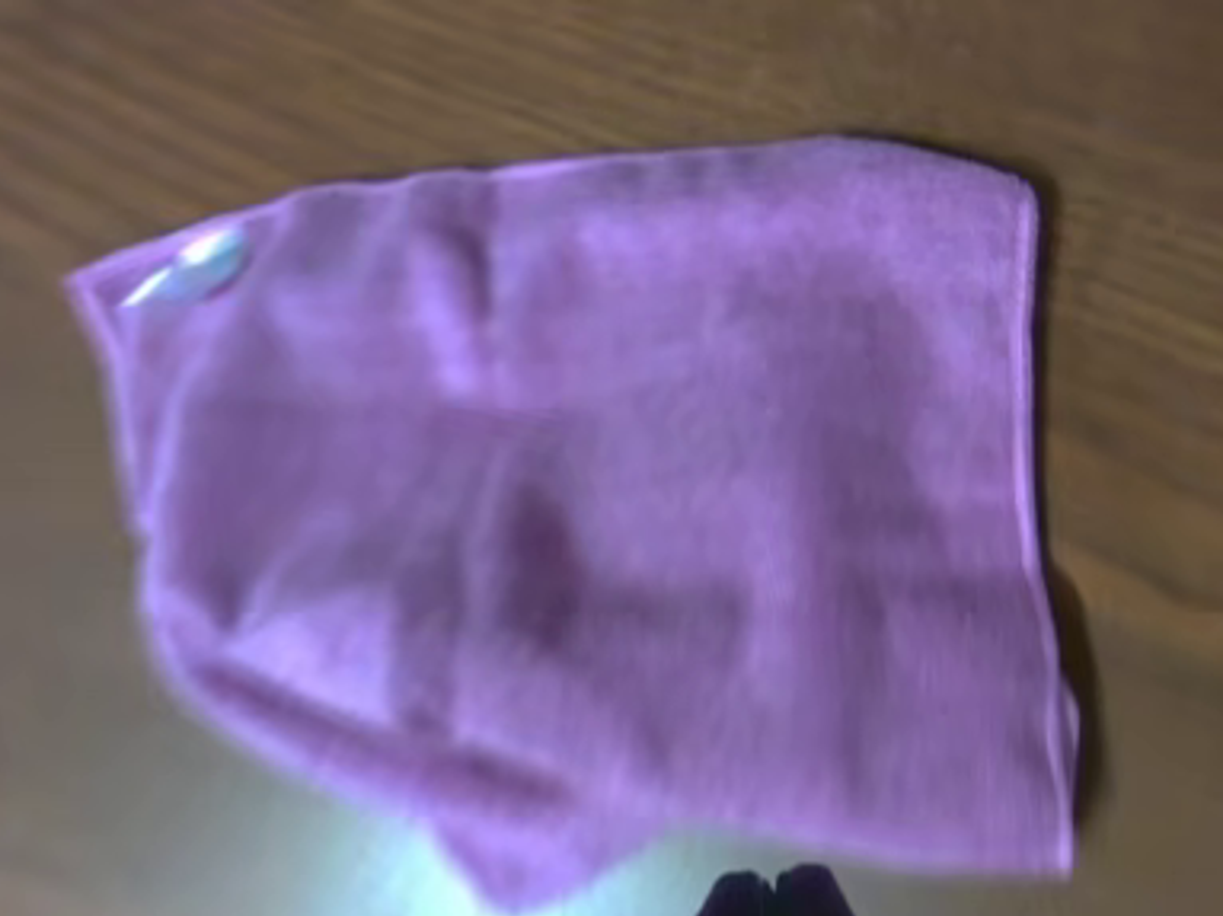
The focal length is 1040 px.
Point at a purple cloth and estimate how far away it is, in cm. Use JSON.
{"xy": [579, 467], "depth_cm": 28.2}
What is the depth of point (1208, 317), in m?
0.257
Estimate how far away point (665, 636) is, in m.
0.268
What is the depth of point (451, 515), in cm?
28.1
